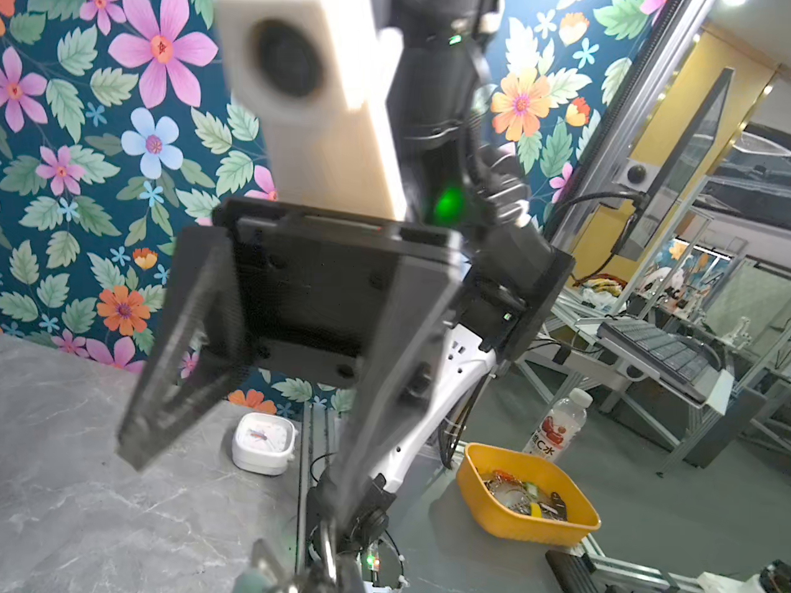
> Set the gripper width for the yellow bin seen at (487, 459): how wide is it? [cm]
The yellow bin seen at (487, 459) is roughly 26.1cm across.
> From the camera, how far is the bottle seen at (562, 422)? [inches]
From the viewpoint of this photo, the bottle seen at (562, 422) is 34.1in away.
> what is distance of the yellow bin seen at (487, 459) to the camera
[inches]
The depth of the yellow bin seen at (487, 459) is 31.4in.
